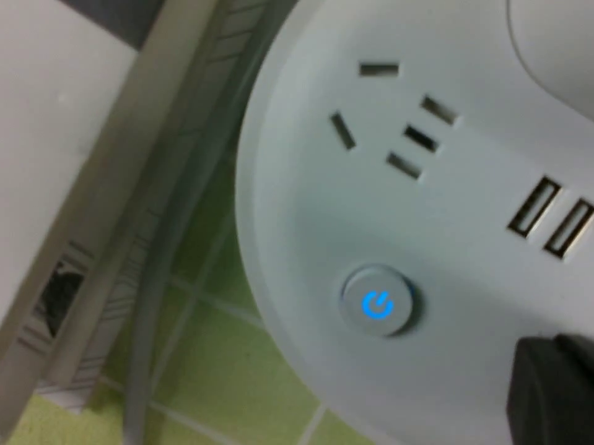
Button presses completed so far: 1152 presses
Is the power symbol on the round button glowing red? No, it's glowing blue.
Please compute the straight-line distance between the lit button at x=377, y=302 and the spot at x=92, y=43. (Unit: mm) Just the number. 76
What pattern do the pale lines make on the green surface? A tile-like grid
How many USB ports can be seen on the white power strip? Two
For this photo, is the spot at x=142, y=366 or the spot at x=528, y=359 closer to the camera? spot at x=528, y=359
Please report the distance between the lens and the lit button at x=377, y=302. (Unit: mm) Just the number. 119
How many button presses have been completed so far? 1152 presses
